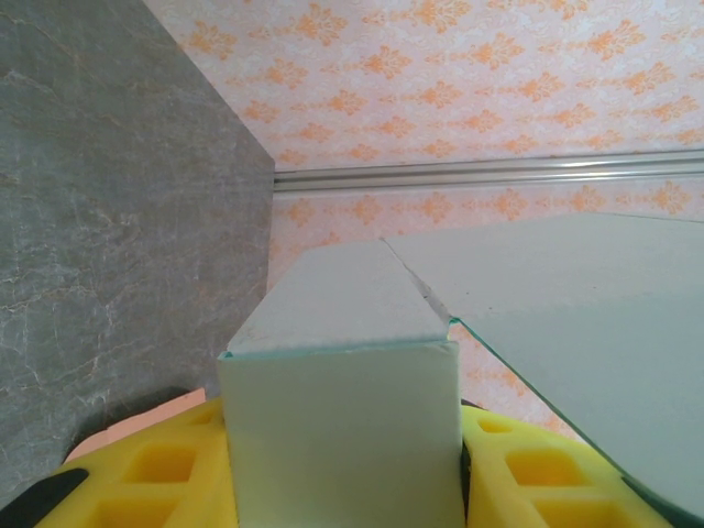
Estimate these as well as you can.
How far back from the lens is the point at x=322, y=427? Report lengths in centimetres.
7.0

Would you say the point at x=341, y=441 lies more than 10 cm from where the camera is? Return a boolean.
false

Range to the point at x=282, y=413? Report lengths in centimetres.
7.0

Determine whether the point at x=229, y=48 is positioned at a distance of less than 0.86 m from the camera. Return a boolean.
true

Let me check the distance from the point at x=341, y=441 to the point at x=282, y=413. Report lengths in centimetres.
1.1

